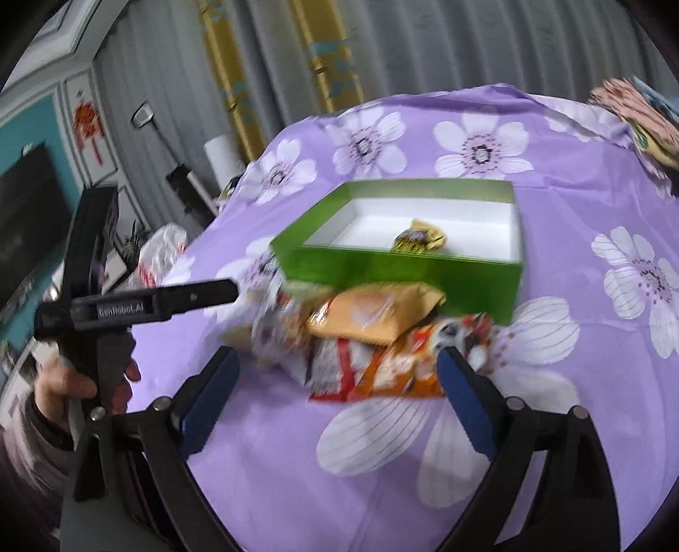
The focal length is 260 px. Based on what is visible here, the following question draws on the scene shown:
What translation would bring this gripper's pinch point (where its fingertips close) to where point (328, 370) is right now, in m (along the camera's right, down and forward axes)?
(-0.012, 0.040, 0.074)

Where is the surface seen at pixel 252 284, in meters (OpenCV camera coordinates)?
(-0.133, 0.010, 0.376)

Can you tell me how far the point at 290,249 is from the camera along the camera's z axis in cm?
28.4

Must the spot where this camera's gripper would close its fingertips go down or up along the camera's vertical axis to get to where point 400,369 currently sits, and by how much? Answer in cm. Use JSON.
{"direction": "down", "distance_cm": 2.6}

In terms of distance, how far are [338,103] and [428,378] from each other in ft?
3.622

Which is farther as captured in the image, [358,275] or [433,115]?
[433,115]

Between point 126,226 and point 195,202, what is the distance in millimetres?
1245

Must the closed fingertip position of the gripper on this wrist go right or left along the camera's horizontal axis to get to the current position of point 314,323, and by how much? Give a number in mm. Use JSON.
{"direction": "left", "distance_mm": 23}

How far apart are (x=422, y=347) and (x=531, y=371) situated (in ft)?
0.331

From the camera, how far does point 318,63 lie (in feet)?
2.608

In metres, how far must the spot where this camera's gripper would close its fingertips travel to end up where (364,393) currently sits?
0.076

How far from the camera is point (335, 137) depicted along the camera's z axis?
606 mm

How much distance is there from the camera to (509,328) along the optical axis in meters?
0.196

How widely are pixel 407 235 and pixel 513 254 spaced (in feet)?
0.424

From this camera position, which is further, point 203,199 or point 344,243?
point 203,199

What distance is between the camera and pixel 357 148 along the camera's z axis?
2.018ft

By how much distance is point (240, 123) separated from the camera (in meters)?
1.111

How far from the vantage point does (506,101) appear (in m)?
0.385

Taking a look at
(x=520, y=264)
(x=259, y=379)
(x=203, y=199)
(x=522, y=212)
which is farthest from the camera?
(x=203, y=199)

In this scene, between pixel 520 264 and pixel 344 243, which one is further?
pixel 344 243

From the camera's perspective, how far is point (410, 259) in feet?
0.691

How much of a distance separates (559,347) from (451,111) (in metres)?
0.556

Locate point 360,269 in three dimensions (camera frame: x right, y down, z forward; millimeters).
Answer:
(18, -8, 249)

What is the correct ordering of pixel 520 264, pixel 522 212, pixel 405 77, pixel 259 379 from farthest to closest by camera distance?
pixel 405 77 > pixel 522 212 > pixel 259 379 > pixel 520 264

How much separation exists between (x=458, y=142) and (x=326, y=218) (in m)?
0.382

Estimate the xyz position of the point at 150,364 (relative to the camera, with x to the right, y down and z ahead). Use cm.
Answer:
(-26.4, 12.0, 27.4)

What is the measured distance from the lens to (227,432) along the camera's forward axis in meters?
0.182
